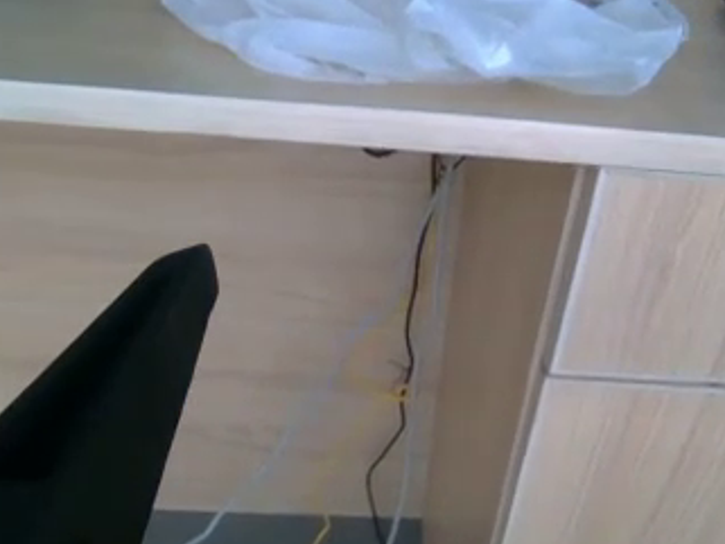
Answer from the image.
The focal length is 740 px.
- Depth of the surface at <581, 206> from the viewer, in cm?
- The depth is 34.3 centimeters.
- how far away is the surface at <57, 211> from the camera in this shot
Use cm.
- Maybe 87.5 centimeters.
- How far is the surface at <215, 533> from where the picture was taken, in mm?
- Close to 1117 millimeters.
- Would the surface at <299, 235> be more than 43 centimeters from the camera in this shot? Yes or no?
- Yes
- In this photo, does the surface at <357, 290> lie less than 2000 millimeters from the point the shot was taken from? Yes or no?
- Yes
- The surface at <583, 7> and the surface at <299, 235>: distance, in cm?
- Roughly 61.6 centimeters.
